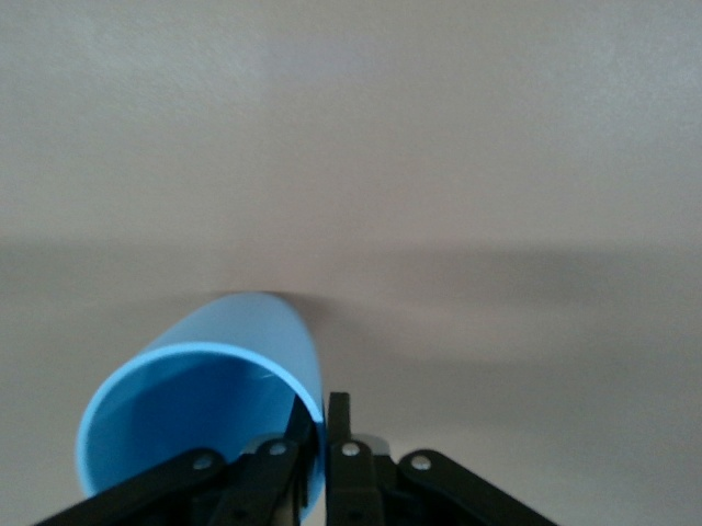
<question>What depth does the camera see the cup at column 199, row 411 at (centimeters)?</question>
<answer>Depth: 19.0 centimeters.</answer>
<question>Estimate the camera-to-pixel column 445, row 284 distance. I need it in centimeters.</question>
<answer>22.6 centimeters.</answer>
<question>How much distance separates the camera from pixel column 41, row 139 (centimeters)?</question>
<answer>It's 21.2 centimeters away.</answer>
